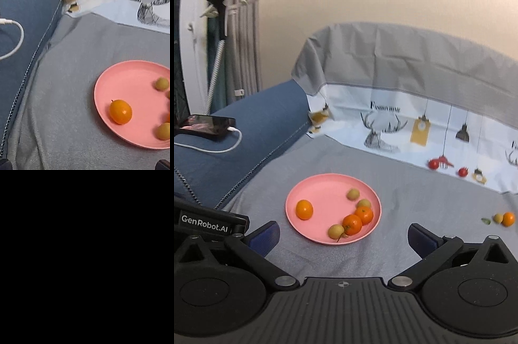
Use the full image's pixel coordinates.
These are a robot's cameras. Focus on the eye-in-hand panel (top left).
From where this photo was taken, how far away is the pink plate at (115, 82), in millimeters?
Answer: ~412 mm.
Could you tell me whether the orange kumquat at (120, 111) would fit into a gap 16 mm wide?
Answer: No.
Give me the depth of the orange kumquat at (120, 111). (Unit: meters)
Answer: ~0.346 m.
